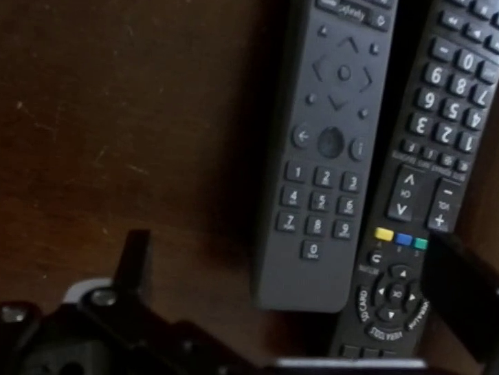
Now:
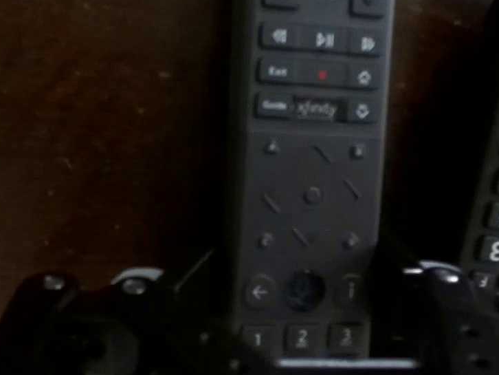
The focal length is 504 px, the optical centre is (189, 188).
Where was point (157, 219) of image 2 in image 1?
[191, 89]
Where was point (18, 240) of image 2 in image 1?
[86, 87]
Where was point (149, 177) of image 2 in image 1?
[189, 54]
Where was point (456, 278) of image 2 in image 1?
on the gripper
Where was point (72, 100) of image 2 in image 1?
out of view
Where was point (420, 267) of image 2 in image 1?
on the gripper
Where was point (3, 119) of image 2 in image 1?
out of view
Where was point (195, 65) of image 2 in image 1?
out of view
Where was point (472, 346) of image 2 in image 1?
on the gripper
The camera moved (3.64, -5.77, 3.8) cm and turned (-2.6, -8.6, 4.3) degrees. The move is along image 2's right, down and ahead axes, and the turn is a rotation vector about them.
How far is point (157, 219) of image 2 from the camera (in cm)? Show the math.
In image 1: (191, 89)
Lens distortion: small
Without the rotation = (191, 89) rotated by (2.6, 8.6, -4.3) degrees = (259, 61)
Shift in y = 61 - 219 = -158 px
Pixels from centre = 61 - 188 = -127 px
Depth = (focal length · move down - pixels from centre · move ahead) / shift = (504 · (-5.77) - (-127) · 3.8) / (-158) = (-2908.08 - (-482.6)) / (-158) = -2425.48 / (-158) = 15.4 cm
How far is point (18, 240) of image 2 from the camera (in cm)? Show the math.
In image 1: (86, 87)
Lens distortion: small
Without the rotation = (86, 87) rotated by (2.6, 8.6, -4.3) degrees = (154, 70)
Shift in y = 70 - 240 = -170 px
Pixels from centre = 70 - 188 = -118 px
Depth = (focal length · move down - pixels from centre · move ahead) / shift = (504 · (-5.77) - (-118) · 3.8) / (-170) = (-2908.08 - (-448.4)) / (-170) = -2459.68 / (-170) = 14.5 cm
